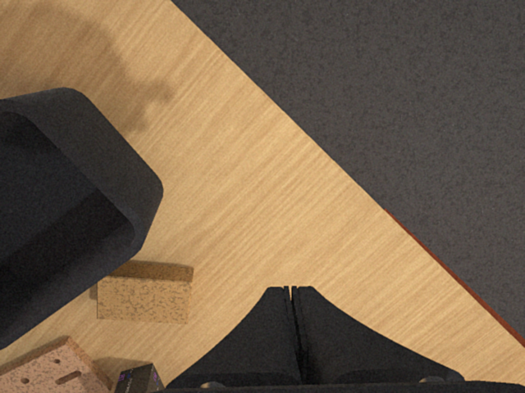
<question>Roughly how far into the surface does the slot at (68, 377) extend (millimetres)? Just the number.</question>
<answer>6</answer>
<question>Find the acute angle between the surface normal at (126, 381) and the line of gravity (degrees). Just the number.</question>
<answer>90</answer>
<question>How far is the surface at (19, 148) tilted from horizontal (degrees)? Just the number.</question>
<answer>0</answer>
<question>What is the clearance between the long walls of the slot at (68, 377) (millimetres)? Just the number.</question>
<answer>6</answer>
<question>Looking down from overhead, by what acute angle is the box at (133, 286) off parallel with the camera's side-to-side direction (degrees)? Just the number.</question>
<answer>9</answer>
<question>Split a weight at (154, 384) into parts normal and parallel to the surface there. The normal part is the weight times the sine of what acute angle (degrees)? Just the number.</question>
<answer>0</answer>
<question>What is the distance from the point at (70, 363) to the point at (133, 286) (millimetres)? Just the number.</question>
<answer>92</answer>
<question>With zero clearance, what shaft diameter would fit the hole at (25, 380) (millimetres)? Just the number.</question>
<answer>6</answer>
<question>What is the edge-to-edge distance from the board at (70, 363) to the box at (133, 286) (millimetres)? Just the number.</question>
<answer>41</answer>
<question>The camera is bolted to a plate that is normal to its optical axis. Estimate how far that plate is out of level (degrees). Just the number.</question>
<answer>22</answer>
